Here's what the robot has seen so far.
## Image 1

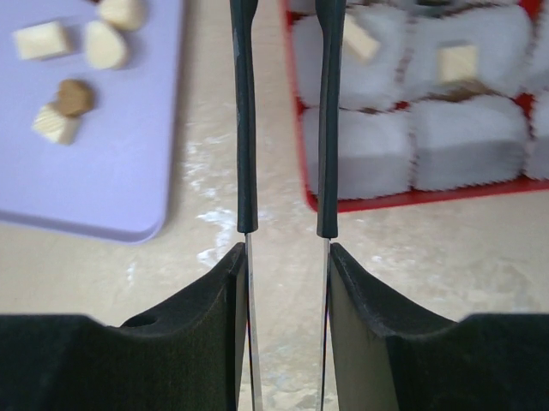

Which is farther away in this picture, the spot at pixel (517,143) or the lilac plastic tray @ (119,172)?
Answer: the lilac plastic tray @ (119,172)
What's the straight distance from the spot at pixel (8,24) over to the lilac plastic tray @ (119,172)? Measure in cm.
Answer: 13.9 centimetres
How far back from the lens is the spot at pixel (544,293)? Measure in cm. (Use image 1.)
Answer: 30.7 centimetres
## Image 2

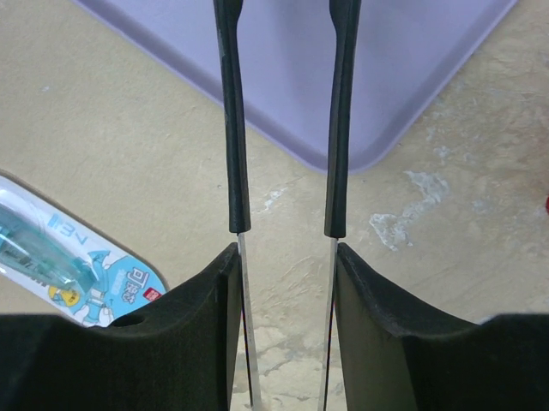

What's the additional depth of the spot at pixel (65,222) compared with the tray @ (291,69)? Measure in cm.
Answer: 4.7 centimetres
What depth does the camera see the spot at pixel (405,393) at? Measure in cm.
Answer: 5.9 centimetres
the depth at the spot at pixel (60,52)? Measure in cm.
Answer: 21.6 centimetres
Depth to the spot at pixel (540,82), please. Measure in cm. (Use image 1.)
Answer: 25.1 centimetres
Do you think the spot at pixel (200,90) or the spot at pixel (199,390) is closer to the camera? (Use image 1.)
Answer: the spot at pixel (199,390)
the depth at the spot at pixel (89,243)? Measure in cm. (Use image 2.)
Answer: 26.3 centimetres
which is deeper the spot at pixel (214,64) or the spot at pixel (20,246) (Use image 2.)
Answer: the spot at pixel (20,246)
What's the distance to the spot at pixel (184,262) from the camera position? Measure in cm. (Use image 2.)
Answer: 26.8 centimetres
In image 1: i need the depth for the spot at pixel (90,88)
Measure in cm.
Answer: 30.6 centimetres
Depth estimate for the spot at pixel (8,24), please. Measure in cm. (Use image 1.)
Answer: 30.2 centimetres
